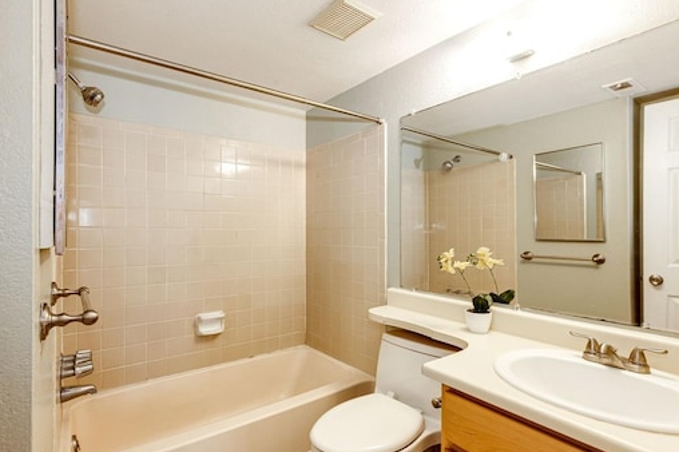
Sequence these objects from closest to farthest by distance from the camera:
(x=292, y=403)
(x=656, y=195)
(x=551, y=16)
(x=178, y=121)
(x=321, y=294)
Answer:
1. (x=656, y=195)
2. (x=551, y=16)
3. (x=292, y=403)
4. (x=178, y=121)
5. (x=321, y=294)

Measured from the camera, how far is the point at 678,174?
1.09 meters

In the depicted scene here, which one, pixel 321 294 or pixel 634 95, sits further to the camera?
pixel 321 294

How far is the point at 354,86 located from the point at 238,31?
84 cm

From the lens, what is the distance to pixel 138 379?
1830mm

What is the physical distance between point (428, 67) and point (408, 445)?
1.71 m

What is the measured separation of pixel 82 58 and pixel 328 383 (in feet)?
7.68

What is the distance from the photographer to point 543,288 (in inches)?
53.6

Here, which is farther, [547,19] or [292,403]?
[292,403]

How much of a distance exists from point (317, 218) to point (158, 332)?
4.14 feet

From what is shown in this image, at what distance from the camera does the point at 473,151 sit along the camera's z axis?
164 centimetres

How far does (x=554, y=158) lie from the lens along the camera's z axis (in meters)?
1.38

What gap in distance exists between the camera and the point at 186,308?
2010mm

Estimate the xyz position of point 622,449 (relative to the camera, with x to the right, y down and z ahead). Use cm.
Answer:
(55, 44, 69)

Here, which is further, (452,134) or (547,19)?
(452,134)

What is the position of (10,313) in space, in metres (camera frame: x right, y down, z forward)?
(-0.44, 0.12, 0.41)

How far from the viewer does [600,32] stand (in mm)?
1244

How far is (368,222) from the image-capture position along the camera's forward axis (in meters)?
2.06

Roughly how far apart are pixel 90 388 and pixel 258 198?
1529mm

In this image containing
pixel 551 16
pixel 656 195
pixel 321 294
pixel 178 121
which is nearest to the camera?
pixel 656 195

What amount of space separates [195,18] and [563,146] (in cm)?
161

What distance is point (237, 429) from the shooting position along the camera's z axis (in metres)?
1.47

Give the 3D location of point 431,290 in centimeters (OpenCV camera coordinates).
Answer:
(46, 34, 176)
